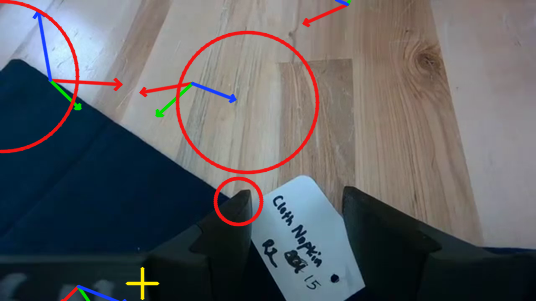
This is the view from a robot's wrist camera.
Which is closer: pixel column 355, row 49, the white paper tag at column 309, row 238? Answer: Comparing pixel column 355, row 49 with the white paper tag at column 309, row 238, the nearer to the camera is the white paper tag at column 309, row 238.
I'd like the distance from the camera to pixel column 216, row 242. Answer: The depth of pixel column 216, row 242 is 6.4 cm.
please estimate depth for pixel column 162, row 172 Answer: From the look of it, pixel column 162, row 172 is 13.7 cm from the camera.
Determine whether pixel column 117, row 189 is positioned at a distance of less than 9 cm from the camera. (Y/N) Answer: N
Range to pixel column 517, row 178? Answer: From where the picture was taken, pixel column 517, row 178 is about 10.4 cm away.
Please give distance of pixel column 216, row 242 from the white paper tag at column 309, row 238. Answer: Measured point to point, pixel column 216, row 242 and the white paper tag at column 309, row 238 are 4.7 cm apart.
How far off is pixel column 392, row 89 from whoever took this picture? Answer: Pixel column 392, row 89 lies at roughly 13.5 cm from the camera.
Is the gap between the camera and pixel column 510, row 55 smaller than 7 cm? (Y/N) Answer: N
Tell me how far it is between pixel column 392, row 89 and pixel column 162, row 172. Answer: In the real scene, pixel column 392, row 89 and pixel column 162, row 172 are separated by 12.3 cm, point to point.
